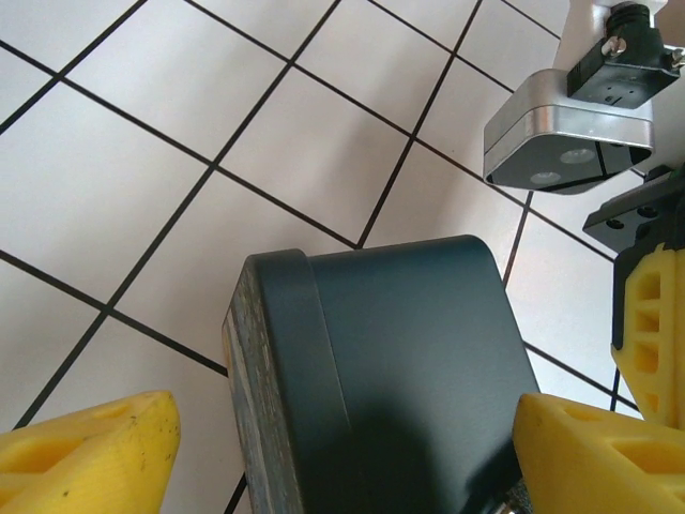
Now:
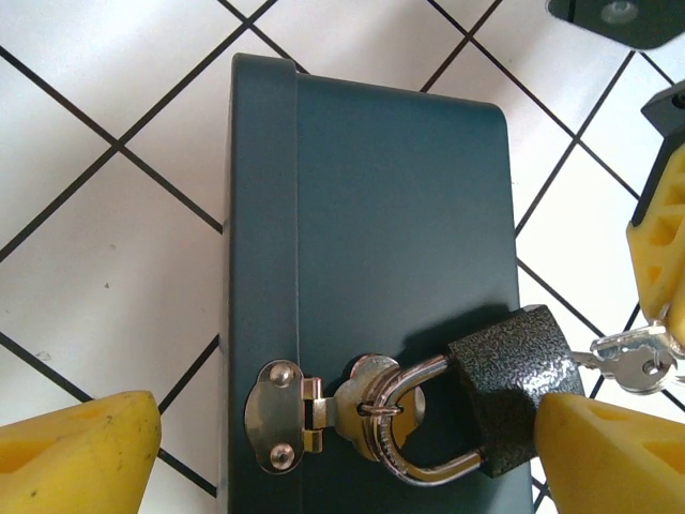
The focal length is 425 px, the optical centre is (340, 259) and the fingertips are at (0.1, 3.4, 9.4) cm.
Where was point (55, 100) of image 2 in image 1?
[36, 278]
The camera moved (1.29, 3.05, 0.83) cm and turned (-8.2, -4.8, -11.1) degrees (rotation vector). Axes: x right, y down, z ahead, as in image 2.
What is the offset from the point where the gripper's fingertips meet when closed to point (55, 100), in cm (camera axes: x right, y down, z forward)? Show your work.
Same point in image 1: (36, 278)
Lens distortion: small
With the camera's turn undone = (36, 278) rotated by (8.2, 4.8, 11.1) degrees = (91, 165)
Disparity in y = 165 − 100 = 65 px
Pixels from centre = 165 − 259 = -94 px
Depth = (focal length × move down − pixels from centre × move ahead) / disparity = (425 × 3.05 − (-94) × 0.83) / 65 = (1296.25 − (-78.02)) / 65 = 1374.27 / 65 = 21.1 cm
Right of the camera ≈ -14.3 cm
Down from the camera ≈ -8.1 cm
Offset = (right, down, depth) − fingertips = (-14.3, -8.1, 21.1) − (0.1, 3.4, 9.4) = (-14.4, -11.5, 11.7) cm
Between the fingers? no
